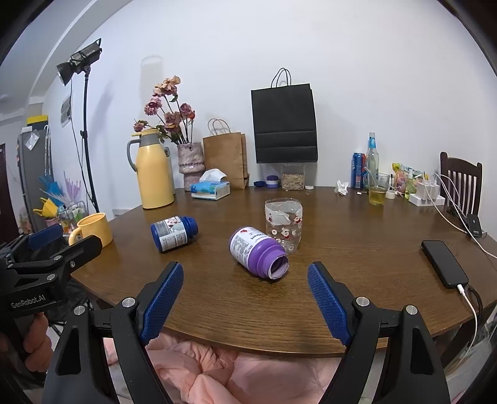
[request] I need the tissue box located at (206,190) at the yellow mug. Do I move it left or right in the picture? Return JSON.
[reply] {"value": "left"}
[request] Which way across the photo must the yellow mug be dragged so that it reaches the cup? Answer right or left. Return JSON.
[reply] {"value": "right"}
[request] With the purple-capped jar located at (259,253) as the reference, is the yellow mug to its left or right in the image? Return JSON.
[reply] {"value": "left"}
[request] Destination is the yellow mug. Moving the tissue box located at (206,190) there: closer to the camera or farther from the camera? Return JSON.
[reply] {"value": "closer"}
